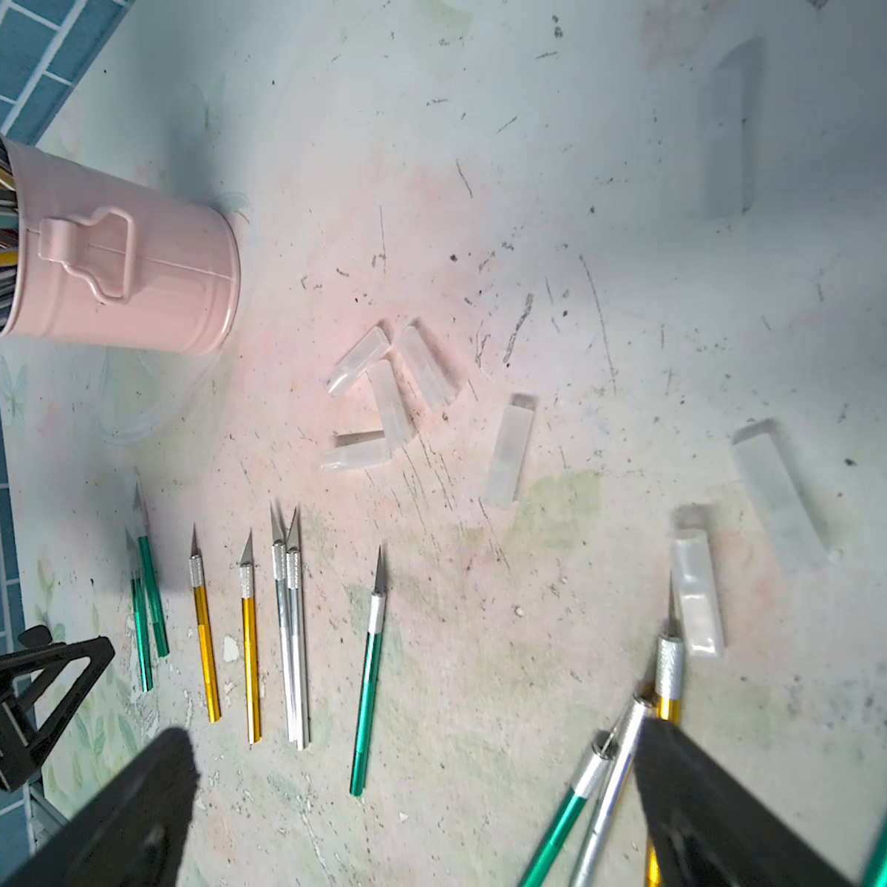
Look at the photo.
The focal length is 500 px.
### How distant is the pink cup seen at (148, 276) from the gripper fingertips? Use centimeters. Round it. Format: JSON
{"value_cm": 27}

